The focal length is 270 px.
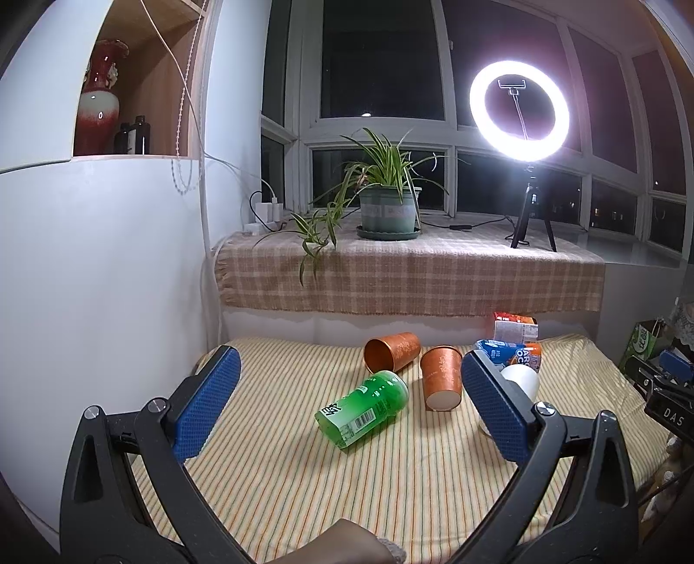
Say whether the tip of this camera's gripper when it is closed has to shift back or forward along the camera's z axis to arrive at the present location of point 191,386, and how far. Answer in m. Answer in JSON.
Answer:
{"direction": "back", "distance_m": 0.057}

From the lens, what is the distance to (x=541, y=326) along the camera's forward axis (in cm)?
48.3

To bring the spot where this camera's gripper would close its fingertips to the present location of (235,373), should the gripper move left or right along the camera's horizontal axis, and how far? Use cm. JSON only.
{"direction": "left", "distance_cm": 4.7}

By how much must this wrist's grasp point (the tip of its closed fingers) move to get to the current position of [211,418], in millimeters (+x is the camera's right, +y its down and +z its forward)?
(-48, 16, -55)

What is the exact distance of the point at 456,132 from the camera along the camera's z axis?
101.2cm

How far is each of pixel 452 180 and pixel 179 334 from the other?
1.170 m

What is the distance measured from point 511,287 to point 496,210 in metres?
0.840

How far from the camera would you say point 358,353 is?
0.495 m

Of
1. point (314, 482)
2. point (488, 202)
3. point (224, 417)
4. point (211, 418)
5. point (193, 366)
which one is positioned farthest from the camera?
point (488, 202)

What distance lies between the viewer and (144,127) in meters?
0.382

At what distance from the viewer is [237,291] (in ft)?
1.739

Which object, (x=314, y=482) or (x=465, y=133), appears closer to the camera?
(x=314, y=482)

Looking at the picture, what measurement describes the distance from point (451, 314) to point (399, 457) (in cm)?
30.6

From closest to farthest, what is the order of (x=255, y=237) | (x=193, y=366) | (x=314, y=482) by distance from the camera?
1. (x=314, y=482)
2. (x=193, y=366)
3. (x=255, y=237)

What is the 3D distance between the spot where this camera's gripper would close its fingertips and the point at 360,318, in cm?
39.8

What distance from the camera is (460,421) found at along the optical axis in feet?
1.018

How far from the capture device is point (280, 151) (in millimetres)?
1044

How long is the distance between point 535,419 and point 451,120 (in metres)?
1.266

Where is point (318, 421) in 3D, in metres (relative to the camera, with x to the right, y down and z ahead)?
(-0.038, 0.187, 0.304)

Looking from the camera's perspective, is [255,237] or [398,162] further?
[255,237]

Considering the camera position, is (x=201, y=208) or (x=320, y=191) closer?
(x=201, y=208)

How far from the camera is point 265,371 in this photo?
43.4 centimetres

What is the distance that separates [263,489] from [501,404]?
0.935 feet

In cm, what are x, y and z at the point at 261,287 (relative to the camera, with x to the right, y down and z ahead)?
(-17.6, 2.6, 52.1)

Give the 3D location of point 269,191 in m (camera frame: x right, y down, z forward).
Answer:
(-0.264, -0.277, 0.835)

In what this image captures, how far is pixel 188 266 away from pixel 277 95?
0.915 metres

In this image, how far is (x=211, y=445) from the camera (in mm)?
267
